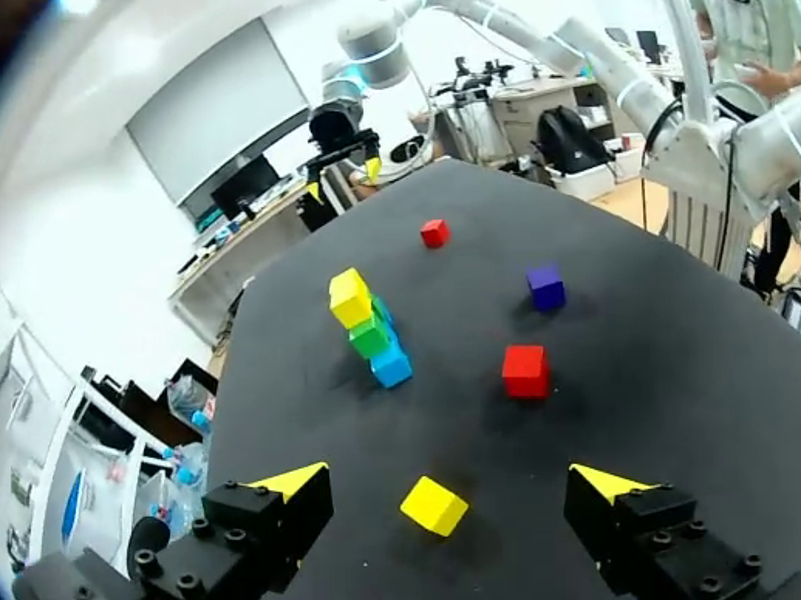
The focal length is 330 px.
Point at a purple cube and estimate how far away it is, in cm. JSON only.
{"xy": [546, 285], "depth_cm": 29.4}
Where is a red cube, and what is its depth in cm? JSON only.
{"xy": [526, 362], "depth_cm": 24.8}
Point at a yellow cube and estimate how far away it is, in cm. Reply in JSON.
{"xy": [433, 506], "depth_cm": 20.3}
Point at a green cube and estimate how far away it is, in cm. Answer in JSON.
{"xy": [371, 336], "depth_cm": 30.7}
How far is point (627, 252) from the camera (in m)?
0.32
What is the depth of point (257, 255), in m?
2.88
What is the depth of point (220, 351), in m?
2.50
